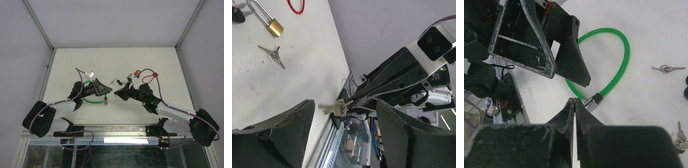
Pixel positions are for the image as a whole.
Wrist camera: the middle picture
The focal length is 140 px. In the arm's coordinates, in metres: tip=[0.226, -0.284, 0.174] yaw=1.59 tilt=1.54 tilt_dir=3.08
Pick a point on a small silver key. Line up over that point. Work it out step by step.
Small silver key: at (338, 107)
Where the gripper would land: (243, 119)
Gap right in the picture ≈ 0.026 m
Gap up in the picture ≈ 0.008 m
Picture right, in the arm's axes = (cos(yaw), sin(yaw)) = (cos(1.59), sin(1.59)) = (-0.019, 1.000)
Picture up, in the arm's axes = (-sin(yaw), cos(yaw)) = (-1.000, -0.019)
Move = gap right × picture right + gap up × picture up = 0.026 × (-0.019, 1.000) + 0.008 × (-1.000, -0.019) = (-0.008, 0.026) m
Goal = tip + move = (0.226, -0.284) + (-0.008, 0.026) = (0.218, -0.258) m
Distance to move = √((-0.008)² + 0.026²) = 0.027 m
Lined up already (within 0.02 m)? 0.027 ≥ 0.02, so no
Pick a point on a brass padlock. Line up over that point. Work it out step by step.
Brass padlock: at (274, 26)
Where the gripper would land: (243, 119)
Gap right in the picture ≈ -0.032 m (as if seen from straight overhead; perspective puts the point's pixel right of the landing spot)
Gap up in the picture ≈ 0.179 m
Picture right, in the arm's axes = (cos(yaw), sin(yaw)) = (cos(1.59), sin(1.59)) = (-0.019, 1.000)
Picture up, in the arm's axes = (-sin(yaw), cos(yaw)) = (-1.000, -0.019)
Move = gap right × picture right + gap up × picture up = -0.032 × (-0.019, 1.000) + 0.179 × (-1.000, -0.019) = (-0.178, -0.035) m
Goal = tip + move = (0.226, -0.284) + (-0.178, -0.035) = (0.048, -0.319) m
Distance to move = √((-0.178)² + (-0.035)²) = 0.181 m
Lined up already (within 0.02 m)? 0.181 ≥ 0.02, so no
